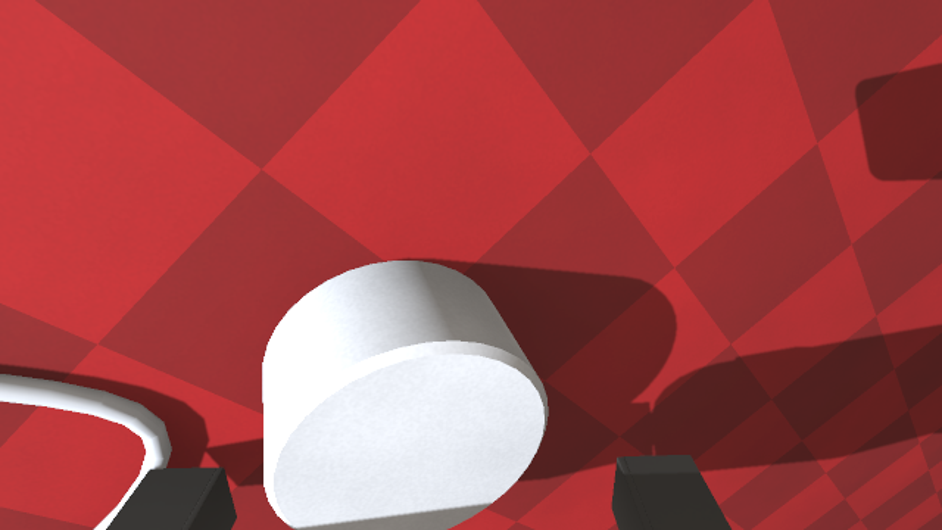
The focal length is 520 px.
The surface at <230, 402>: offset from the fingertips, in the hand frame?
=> Left by 41 millimeters, then up by 16 millimeters, then forward by 8 millimeters
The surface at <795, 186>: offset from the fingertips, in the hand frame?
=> Right by 94 millimeters, then up by 53 millimeters, then forward by 45 millimeters
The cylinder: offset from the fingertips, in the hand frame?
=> Left by 2 millimeters, then up by 32 millimeters, then back by 13 millimeters
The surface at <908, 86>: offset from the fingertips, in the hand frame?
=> Right by 118 millimeters, then up by 77 millimeters, then forward by 49 millimeters
